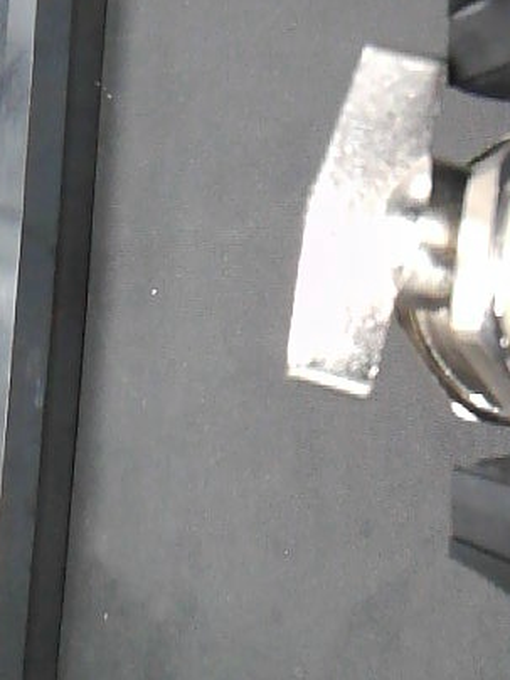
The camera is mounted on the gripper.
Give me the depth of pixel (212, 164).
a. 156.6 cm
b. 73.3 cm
b.
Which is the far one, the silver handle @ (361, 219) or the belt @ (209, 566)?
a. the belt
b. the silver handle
a.
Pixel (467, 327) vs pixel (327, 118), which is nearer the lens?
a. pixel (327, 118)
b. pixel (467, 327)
b.
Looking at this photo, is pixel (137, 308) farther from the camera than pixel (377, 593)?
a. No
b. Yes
b.
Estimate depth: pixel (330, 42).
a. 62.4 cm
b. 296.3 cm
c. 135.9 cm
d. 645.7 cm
a.
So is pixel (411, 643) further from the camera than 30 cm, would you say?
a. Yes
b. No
a.
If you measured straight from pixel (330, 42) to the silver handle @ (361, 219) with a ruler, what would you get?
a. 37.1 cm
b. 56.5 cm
b.
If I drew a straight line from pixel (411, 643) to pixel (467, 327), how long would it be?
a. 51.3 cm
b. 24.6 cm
a.
